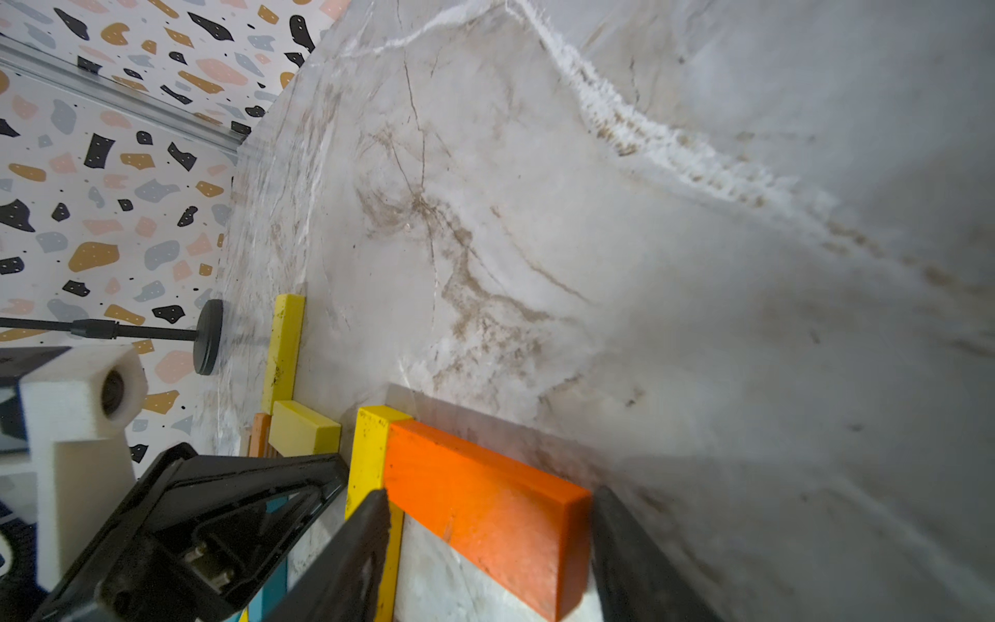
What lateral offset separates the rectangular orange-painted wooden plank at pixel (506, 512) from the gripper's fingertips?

0.4 centimeters to the right

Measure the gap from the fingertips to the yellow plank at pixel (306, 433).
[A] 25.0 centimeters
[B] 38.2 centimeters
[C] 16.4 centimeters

[C] 16.4 centimeters

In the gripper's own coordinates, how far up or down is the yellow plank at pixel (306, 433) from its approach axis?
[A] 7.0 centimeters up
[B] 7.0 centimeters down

[B] 7.0 centimeters down

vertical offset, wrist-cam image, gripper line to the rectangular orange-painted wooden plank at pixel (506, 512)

0.8 centimeters down

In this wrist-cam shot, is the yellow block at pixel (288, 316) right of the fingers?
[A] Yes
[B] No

[B] No

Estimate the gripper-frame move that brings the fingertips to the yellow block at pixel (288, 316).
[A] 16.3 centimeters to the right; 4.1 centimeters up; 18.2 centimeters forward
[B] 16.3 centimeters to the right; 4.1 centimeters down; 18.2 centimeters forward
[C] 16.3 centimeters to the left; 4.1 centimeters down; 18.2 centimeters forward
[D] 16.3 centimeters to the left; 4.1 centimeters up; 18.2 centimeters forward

[C] 16.3 centimeters to the left; 4.1 centimeters down; 18.2 centimeters forward

